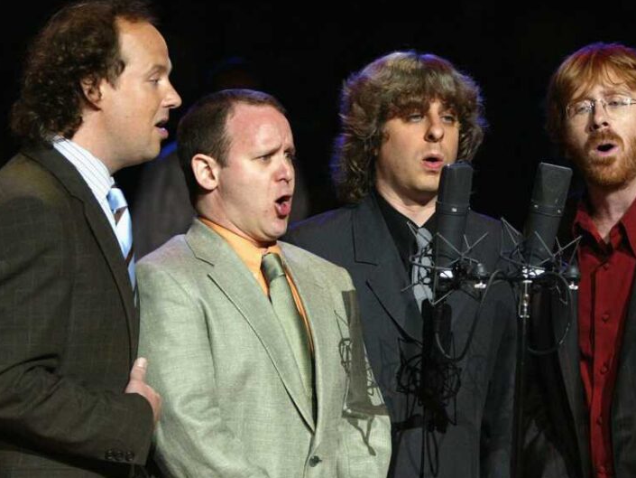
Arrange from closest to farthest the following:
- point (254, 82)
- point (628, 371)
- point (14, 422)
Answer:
1. point (14, 422)
2. point (628, 371)
3. point (254, 82)

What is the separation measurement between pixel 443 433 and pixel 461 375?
17 cm

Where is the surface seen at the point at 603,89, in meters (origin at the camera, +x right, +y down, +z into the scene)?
(0.74, -0.39, 6.53)

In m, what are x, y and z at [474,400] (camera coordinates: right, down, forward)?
(0.40, 0.41, 6.40)

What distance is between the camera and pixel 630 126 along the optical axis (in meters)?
6.45

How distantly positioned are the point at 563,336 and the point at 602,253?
0.76 meters

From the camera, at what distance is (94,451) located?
505 cm

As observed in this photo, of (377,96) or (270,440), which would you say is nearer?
(270,440)

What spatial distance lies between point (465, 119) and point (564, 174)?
1732 millimetres

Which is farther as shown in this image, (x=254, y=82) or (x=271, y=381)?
(x=254, y=82)

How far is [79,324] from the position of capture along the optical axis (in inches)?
202

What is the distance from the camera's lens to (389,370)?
20.9 ft

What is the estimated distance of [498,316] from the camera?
6.57 metres

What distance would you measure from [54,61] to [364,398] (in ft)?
3.61

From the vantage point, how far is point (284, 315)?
589cm

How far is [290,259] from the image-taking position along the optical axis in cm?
613

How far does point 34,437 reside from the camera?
494cm

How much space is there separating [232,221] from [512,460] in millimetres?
1218

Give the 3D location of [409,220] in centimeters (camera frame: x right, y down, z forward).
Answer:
(25, -5, 682)

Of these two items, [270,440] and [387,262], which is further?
[387,262]

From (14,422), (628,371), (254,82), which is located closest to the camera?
(14,422)

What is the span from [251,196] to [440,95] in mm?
1124

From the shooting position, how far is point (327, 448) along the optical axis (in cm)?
571
